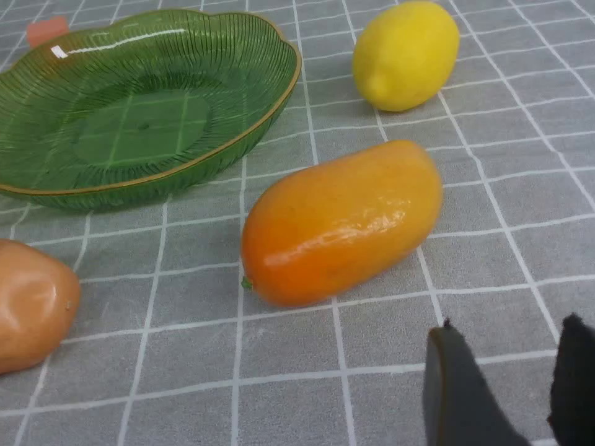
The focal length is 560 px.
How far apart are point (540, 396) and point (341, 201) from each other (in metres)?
0.116

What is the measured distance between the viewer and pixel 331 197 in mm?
257

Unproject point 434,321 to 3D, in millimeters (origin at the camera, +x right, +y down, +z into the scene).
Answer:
(64, 46, 264)

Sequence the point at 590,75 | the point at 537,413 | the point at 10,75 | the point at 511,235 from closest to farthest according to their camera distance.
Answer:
the point at 537,413 → the point at 511,235 → the point at 590,75 → the point at 10,75

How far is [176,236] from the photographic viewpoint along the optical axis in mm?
330

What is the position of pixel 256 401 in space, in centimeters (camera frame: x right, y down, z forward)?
(-1.8, 7.8, 24.4)

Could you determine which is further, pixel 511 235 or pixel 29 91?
pixel 29 91

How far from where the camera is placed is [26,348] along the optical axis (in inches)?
9.74

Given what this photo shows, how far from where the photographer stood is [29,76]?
460 millimetres

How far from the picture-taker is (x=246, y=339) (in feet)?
0.885

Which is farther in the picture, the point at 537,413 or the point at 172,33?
the point at 172,33

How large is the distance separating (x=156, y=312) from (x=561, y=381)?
22.0 centimetres

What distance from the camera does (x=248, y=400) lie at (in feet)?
0.805

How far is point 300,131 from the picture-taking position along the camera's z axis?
15.61 inches

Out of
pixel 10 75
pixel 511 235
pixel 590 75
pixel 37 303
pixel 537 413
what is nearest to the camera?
pixel 537 413

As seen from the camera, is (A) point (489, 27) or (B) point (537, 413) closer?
(B) point (537, 413)

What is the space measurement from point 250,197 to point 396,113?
0.127 m

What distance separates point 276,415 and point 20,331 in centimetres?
11.7

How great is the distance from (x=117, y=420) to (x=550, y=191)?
0.254 m

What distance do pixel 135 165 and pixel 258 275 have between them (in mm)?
179

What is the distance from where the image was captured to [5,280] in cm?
24.8

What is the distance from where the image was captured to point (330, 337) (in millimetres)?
264

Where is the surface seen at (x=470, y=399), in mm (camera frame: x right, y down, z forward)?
(27, 27, 87)
